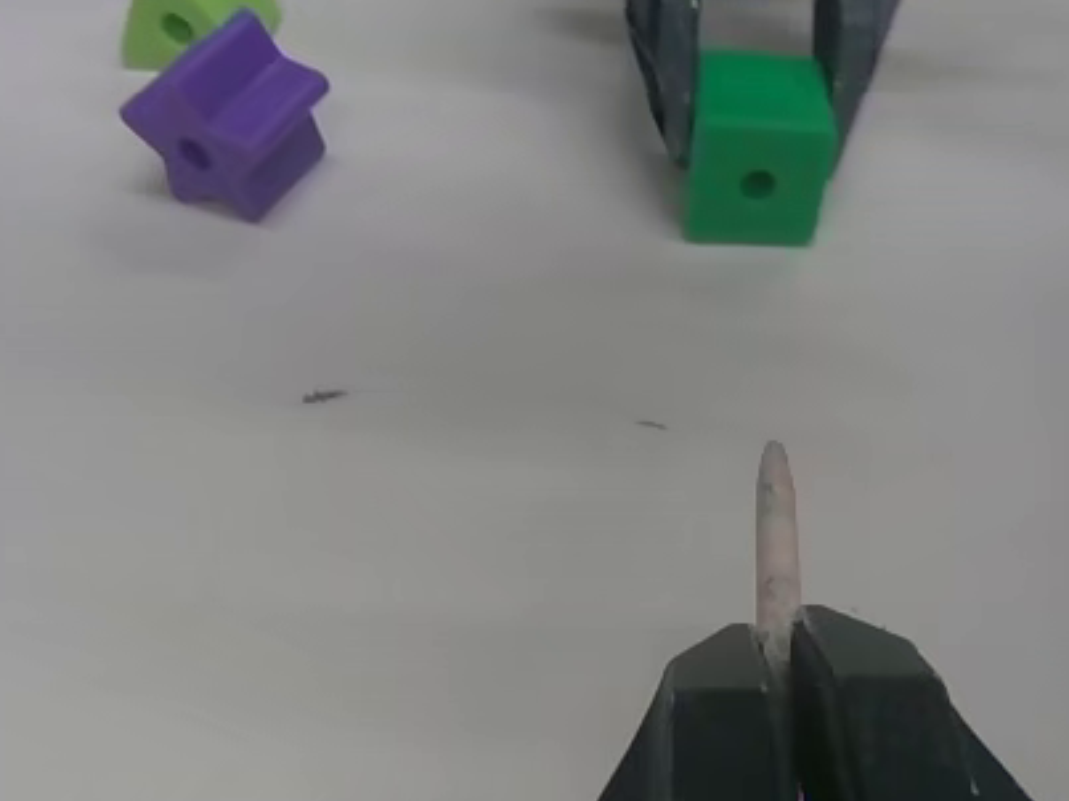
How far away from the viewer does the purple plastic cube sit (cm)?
20.9 cm
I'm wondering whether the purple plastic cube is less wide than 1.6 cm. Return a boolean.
false
